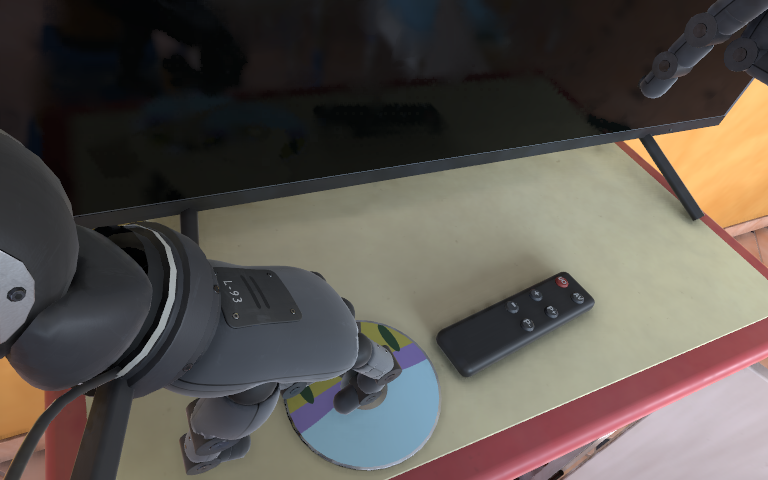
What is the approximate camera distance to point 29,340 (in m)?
0.124

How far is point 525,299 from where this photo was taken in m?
0.440

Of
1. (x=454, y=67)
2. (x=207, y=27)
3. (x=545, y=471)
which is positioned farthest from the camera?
(x=545, y=471)

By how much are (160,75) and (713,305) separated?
0.534 meters

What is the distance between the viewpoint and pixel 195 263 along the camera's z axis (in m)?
0.179

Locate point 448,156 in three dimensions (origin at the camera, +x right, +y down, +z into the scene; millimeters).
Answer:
(62, -80, 477)

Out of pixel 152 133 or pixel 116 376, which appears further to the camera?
pixel 152 133

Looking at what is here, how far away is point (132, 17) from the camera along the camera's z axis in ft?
0.915

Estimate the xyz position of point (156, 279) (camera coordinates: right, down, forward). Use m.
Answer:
(-0.077, 0.013, 0.168)

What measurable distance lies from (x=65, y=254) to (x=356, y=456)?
0.261 metres

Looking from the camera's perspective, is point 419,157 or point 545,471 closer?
point 419,157

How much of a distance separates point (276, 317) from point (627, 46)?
431mm

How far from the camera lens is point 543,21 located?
404 millimetres

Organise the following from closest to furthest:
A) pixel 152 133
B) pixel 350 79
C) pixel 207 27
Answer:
pixel 207 27 → pixel 152 133 → pixel 350 79

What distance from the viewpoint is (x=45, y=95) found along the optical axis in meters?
0.290

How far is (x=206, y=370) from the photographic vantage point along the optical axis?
0.191m

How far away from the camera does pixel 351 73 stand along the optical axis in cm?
36.5

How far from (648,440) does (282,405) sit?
1.808 feet

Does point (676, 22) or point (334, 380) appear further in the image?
point (676, 22)

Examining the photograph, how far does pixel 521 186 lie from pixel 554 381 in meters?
0.249

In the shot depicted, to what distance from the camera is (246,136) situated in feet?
1.203

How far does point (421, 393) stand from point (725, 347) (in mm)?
304

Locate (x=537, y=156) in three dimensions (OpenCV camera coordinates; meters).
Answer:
(0.194, -0.106, 0.627)
